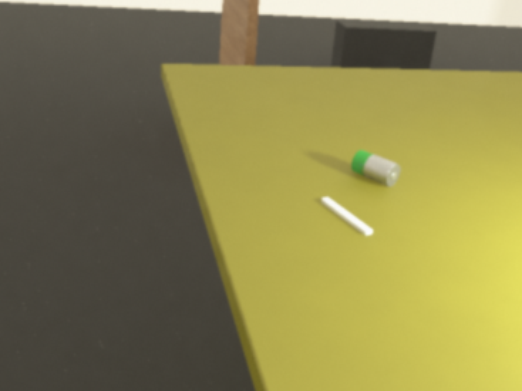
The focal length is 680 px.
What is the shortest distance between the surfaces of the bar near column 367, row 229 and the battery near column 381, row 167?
89 mm.
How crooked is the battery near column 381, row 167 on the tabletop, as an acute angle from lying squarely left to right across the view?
43 degrees.
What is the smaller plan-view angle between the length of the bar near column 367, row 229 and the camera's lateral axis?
59 degrees.
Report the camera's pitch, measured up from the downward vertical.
63 degrees.
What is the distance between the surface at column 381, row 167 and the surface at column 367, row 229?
141 mm.
